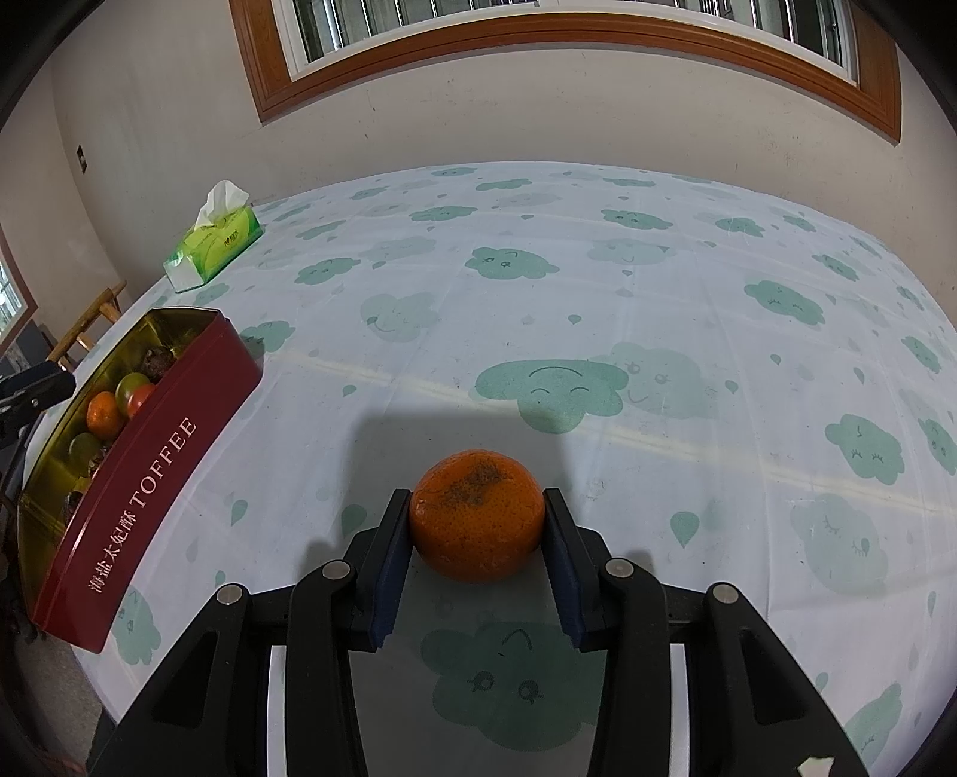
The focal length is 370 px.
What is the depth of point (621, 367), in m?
0.166
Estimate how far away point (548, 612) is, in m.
0.103
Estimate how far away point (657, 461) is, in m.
0.131
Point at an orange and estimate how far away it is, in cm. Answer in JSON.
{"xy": [477, 514], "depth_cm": 9.6}
